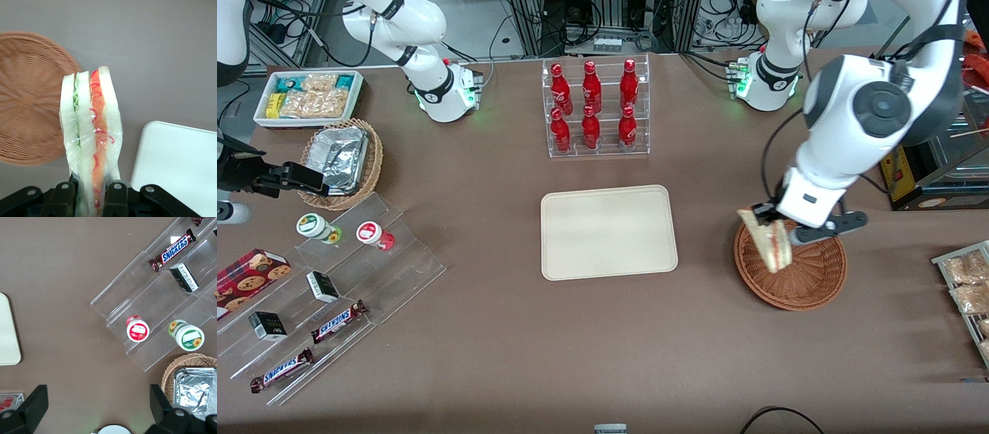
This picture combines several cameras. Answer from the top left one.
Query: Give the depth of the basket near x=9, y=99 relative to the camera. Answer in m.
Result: 0.446 metres
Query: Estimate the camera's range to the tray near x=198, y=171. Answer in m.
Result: 0.493 metres
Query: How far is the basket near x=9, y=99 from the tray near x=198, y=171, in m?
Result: 0.512 metres
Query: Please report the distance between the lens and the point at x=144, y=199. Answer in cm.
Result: 10.4 centimetres
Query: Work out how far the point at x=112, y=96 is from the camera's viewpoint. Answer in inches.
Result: 6.2 inches
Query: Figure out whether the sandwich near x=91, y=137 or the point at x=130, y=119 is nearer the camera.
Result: the sandwich near x=91, y=137
